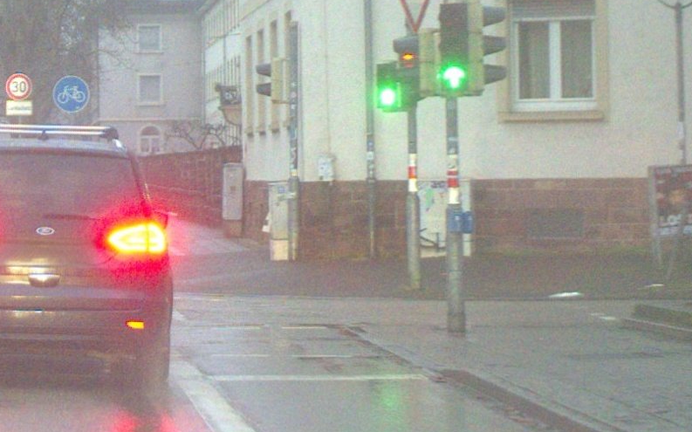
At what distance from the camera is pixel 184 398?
1970cm

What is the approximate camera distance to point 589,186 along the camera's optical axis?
40.2 meters

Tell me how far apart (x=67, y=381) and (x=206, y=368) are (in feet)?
5.17

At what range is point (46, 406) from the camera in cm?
1957

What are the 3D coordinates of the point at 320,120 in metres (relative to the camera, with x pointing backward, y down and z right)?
(-41.03, -1.30, -0.35)

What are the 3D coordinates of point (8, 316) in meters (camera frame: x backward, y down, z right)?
(-19.65, 0.66, -2.22)

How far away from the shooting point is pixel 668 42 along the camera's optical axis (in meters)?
39.8

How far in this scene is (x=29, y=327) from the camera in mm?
19625

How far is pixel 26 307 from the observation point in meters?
19.6

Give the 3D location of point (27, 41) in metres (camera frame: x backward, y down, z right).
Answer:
(-68.07, -3.97, -7.27)

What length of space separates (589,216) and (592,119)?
128cm

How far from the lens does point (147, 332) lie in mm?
19741

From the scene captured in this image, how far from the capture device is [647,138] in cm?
3993

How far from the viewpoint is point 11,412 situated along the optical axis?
1813 centimetres
